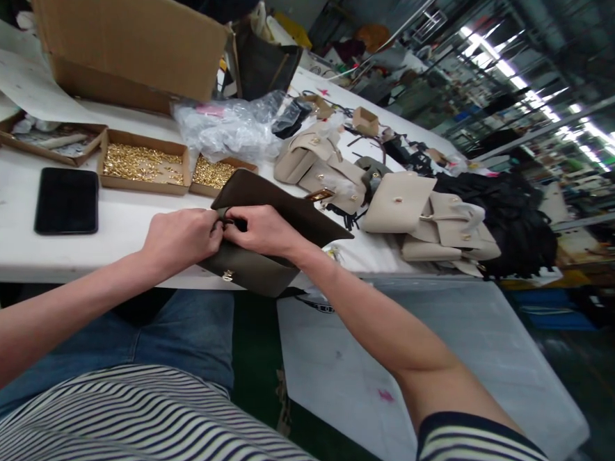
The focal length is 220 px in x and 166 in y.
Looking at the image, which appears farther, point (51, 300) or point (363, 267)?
point (363, 267)

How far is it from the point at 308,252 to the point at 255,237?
0.256ft

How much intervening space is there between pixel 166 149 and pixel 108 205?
0.220 m

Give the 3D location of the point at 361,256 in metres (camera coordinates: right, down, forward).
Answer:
(0.148, 0.104, 0.717)

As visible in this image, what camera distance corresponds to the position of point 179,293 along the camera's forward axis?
480 millimetres

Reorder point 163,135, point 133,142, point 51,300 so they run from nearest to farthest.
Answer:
point 51,300
point 133,142
point 163,135

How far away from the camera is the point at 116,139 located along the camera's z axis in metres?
0.371

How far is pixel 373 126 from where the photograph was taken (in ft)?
4.508

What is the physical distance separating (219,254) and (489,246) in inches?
35.20

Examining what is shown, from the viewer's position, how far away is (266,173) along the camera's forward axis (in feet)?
2.103

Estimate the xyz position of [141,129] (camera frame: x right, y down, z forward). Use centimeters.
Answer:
(-36.3, -30.6, 41.7)

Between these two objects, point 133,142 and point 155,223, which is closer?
point 155,223

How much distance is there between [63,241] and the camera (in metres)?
0.244

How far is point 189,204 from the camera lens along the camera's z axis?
427mm

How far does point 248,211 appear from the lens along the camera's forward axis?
0.315 metres

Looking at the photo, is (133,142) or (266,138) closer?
(133,142)

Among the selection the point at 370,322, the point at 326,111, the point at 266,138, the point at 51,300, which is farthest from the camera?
the point at 326,111

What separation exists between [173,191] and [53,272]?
0.273 m

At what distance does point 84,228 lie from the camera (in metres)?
0.268

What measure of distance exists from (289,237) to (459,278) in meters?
1.025

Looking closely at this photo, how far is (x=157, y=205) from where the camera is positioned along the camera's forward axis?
37.8cm

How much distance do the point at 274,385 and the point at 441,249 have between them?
115.7 cm

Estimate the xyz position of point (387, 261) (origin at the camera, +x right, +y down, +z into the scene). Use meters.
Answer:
(0.241, 0.133, 0.800)
